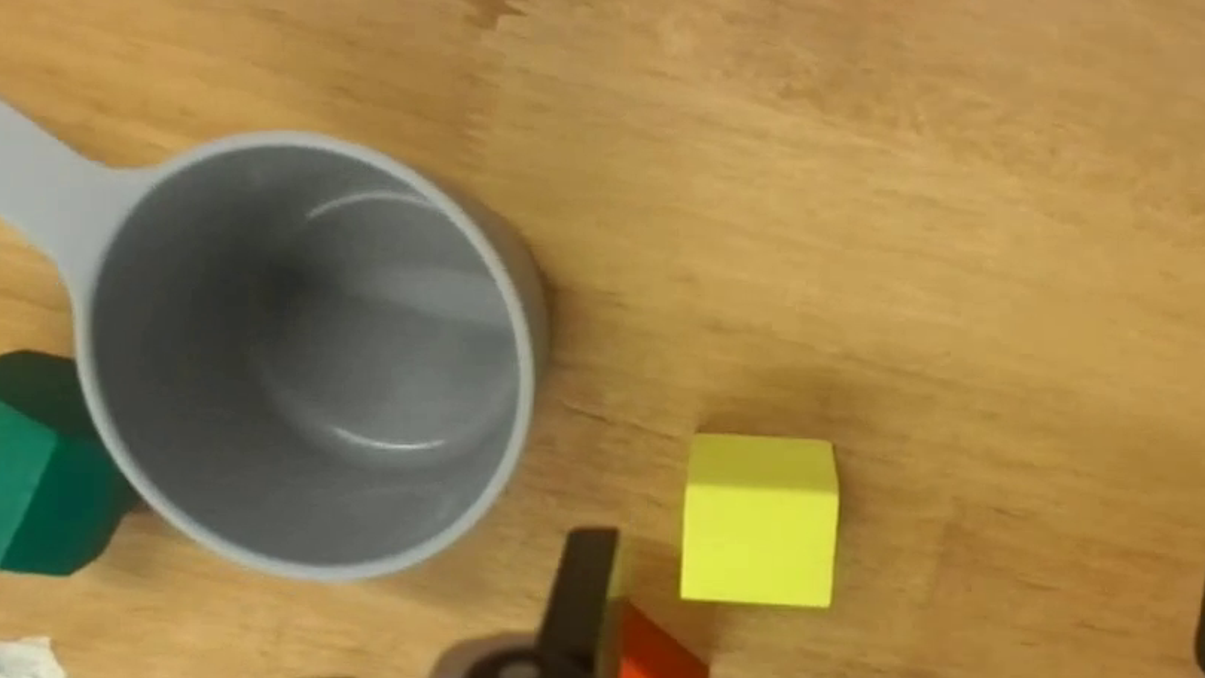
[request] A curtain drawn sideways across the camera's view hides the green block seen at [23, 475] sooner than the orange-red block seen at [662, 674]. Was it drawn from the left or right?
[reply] left
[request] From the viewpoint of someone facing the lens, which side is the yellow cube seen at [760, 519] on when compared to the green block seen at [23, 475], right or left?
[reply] left
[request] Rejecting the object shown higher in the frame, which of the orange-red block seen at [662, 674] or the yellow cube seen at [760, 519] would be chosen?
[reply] the orange-red block
